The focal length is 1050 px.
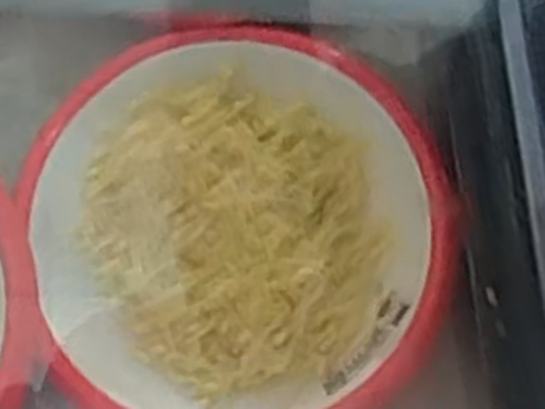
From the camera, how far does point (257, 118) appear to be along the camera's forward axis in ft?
2.426

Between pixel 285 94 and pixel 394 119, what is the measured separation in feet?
0.261

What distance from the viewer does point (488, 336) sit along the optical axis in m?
0.723

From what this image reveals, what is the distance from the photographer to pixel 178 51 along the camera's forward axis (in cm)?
73.0

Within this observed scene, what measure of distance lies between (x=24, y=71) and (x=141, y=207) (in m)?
0.174

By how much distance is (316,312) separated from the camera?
2.312 feet

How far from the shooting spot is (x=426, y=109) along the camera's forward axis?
0.728 meters

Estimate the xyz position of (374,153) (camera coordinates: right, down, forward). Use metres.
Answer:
(0.070, -0.035, 0.729)

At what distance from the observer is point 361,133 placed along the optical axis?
750 mm

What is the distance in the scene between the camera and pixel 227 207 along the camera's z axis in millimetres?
694

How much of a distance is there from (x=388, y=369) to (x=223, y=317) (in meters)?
0.114

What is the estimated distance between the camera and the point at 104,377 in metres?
0.713

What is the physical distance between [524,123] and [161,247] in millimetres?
272

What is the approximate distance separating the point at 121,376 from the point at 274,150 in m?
0.188

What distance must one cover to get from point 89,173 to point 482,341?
0.292 meters

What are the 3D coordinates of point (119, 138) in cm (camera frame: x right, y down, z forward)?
(-10.5, -4.6, 72.5)

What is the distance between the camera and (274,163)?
721 millimetres

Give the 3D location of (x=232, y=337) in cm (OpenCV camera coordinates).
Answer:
(-2.7, 8.9, 69.8)
